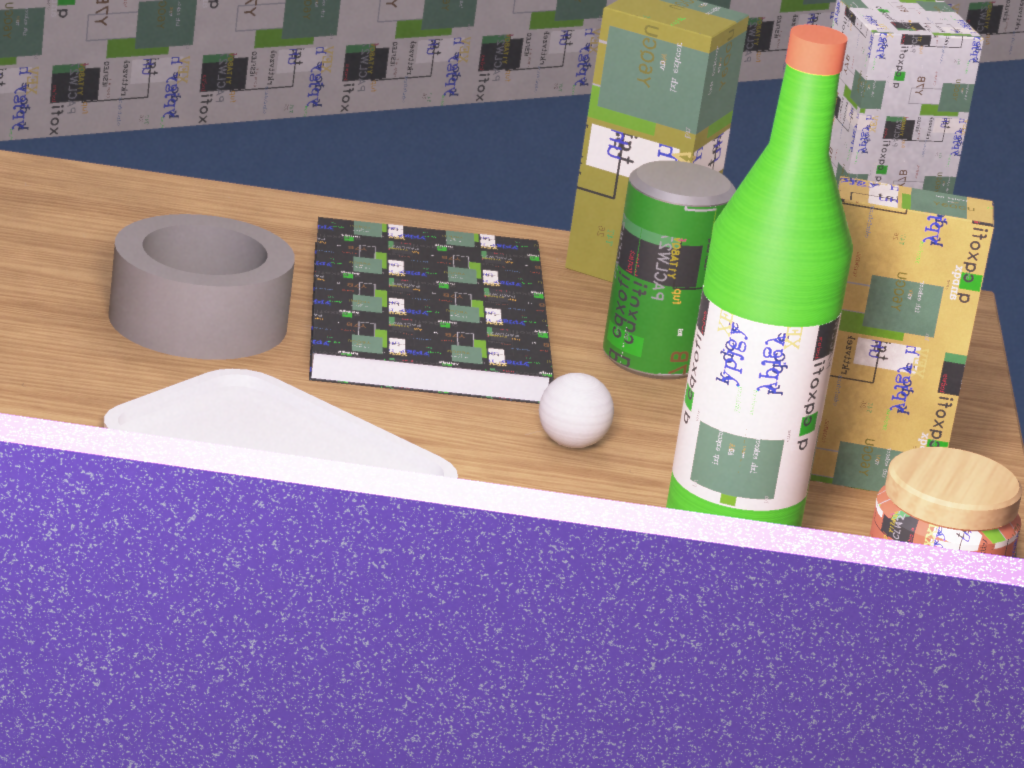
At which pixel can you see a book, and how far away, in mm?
(429, 311), 2059 mm

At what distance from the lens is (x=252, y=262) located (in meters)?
2.057

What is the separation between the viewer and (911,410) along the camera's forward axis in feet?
6.328

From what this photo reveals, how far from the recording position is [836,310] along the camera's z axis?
179.0 centimetres

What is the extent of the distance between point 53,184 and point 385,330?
0.313 m

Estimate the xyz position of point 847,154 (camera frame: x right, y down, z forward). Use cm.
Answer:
(21.1, -14.5, 210.5)

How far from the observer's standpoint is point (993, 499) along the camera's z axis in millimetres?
1682

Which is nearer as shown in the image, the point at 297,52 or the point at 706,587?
the point at 706,587

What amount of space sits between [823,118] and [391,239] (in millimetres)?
473

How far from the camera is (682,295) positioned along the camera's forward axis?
6.664ft

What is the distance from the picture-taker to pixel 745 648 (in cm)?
112.2

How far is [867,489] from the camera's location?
1952mm

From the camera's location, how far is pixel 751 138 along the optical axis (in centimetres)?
524.6

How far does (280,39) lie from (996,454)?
3.090 metres

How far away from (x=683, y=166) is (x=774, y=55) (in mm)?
3486

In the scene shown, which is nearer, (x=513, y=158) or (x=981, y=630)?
(x=981, y=630)

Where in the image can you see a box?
(651, 109)

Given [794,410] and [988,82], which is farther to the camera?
[988,82]

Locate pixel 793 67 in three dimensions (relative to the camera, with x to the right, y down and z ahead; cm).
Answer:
(14.7, -16.5, 174.3)
